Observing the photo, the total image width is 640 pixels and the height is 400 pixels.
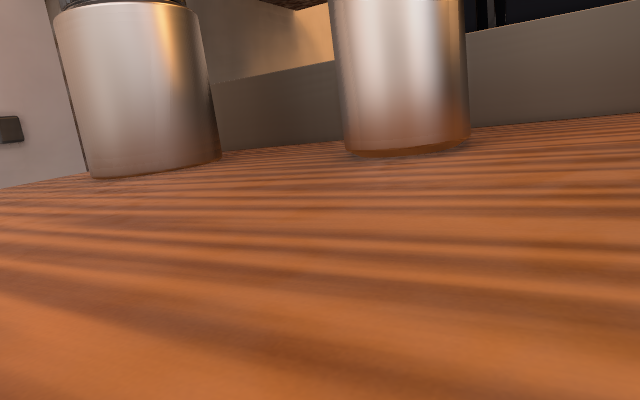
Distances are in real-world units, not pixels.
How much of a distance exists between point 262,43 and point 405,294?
8.168 ft

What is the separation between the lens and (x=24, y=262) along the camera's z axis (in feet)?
0.900

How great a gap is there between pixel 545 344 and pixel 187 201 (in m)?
0.368

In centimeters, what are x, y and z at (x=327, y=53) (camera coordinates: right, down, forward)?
(5.6, -109.8, 313.1)

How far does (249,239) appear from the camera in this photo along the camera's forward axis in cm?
25.8

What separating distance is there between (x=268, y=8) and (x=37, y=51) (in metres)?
1.470

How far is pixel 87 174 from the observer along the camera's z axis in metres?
0.975

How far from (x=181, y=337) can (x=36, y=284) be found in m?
0.131

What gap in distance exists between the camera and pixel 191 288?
0.191 metres

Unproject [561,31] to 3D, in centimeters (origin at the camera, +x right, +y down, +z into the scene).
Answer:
(41.8, -29.2, 72.3)

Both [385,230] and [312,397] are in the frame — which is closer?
[312,397]

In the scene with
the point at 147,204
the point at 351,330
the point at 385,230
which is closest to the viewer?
the point at 351,330

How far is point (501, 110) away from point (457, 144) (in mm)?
298

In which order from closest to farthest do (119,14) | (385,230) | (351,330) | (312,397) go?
(312,397) < (351,330) < (385,230) < (119,14)

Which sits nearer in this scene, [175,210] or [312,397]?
[312,397]

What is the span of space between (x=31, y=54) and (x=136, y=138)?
2.878 ft

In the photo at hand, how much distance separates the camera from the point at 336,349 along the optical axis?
0.416 feet

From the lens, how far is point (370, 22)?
1.663 ft

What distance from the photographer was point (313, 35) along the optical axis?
2951mm

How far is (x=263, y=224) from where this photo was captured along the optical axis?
0.952 ft

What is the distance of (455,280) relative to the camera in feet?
0.535

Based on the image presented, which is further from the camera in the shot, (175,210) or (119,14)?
(119,14)

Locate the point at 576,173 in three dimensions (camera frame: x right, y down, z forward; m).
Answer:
(0.195, -0.020, 0.318)
